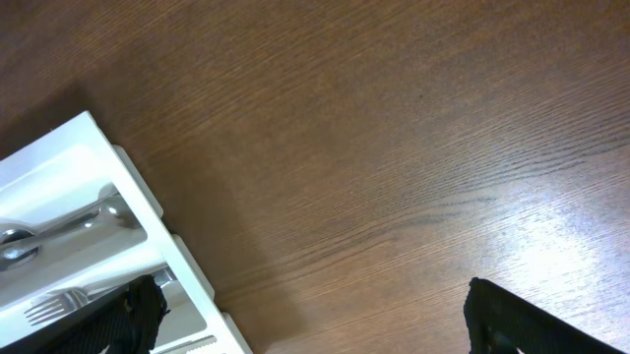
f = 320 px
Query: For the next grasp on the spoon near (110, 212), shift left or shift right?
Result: left
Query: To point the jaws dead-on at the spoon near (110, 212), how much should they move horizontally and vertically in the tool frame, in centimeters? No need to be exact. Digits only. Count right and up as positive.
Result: -22, -11
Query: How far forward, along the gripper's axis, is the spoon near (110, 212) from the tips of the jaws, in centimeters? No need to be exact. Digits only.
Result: 22
